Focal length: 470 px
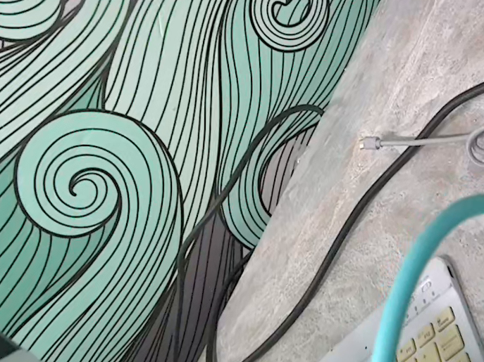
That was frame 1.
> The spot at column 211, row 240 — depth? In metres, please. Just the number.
0.611
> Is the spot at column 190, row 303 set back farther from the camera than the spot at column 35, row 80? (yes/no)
yes
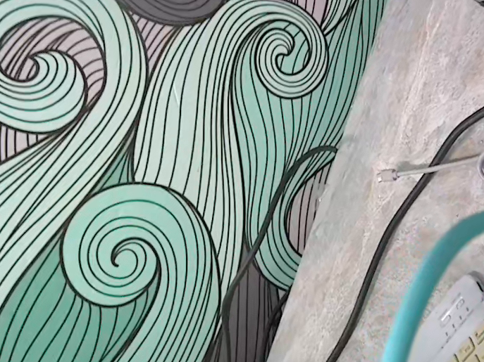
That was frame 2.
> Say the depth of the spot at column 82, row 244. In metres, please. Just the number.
0.580
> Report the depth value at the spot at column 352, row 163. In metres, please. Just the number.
0.533
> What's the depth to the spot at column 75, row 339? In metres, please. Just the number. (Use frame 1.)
0.595
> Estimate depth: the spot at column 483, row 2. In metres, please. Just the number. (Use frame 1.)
0.364
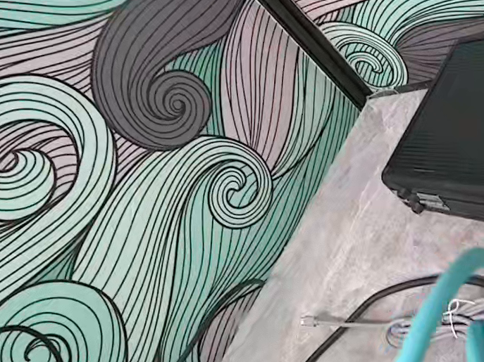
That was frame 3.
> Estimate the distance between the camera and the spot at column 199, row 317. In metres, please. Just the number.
0.722
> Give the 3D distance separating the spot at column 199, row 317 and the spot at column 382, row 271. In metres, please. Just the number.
0.307
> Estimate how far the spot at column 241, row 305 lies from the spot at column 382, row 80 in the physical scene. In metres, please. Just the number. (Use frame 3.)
0.407
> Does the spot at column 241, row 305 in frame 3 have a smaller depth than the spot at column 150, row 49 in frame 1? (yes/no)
no
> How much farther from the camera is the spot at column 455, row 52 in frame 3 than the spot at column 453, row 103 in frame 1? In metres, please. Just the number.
0.196
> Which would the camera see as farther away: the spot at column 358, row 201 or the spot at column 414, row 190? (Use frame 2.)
spot at column 358, row 201
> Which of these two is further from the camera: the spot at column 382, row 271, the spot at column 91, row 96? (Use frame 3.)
spot at column 91, row 96
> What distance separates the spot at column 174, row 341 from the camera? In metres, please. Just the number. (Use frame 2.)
0.616
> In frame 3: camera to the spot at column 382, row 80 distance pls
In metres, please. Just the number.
0.766
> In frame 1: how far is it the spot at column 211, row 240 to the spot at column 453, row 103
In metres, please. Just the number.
0.359
